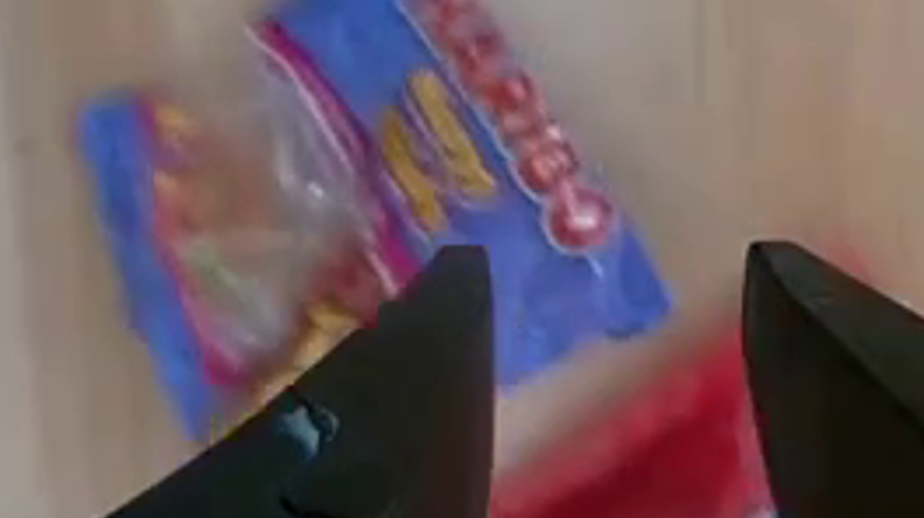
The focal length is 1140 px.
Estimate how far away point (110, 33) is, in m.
0.180
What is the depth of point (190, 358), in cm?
17.5
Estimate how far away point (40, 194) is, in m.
0.181
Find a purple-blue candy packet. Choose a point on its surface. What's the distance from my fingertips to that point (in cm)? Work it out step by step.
Where the fingertips would meet: pixel (648, 301), depth ≈ 10.9 cm
Purple-blue candy packet: pixel (386, 43), depth ≈ 17.4 cm
Ahead = object depth − fingertip depth = 17.4 − 10.9 = 6.5 cm
Right of the fingertips ≈ -3.3 cm
Down from the fingertips ≈ -2.8 cm
Distance = √(ahead² + right² + down²) = √(6.5² + (-3.3)² + (-2.8)²) = 7.8 cm
